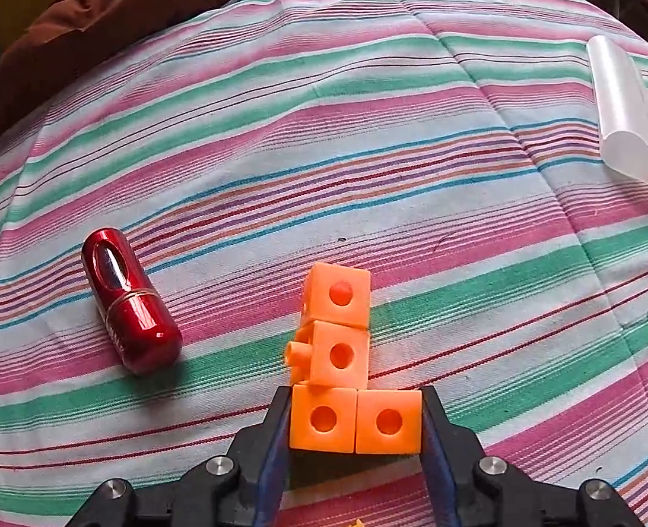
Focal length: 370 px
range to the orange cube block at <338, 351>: 0.112 metres
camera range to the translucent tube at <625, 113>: 0.146 metres
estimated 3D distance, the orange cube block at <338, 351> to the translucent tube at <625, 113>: 0.211 metres
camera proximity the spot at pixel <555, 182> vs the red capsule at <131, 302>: The red capsule at <131, 302>
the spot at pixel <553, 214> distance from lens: 0.148 metres
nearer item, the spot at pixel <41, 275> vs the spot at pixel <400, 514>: The spot at pixel <400, 514>
